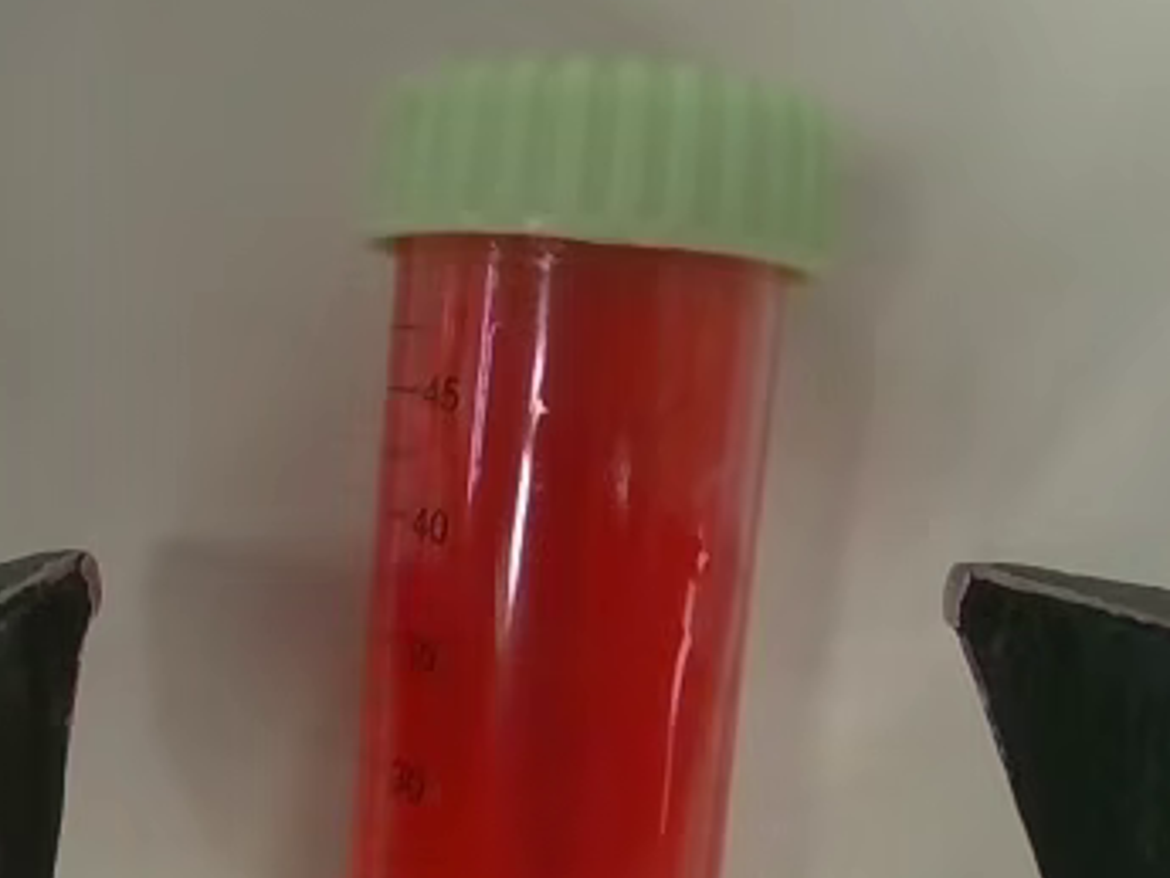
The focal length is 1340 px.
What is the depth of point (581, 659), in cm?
10.4
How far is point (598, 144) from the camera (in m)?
0.098
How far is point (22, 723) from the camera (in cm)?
8.4
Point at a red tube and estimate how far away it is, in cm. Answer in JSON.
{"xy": [557, 727], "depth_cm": 10.5}
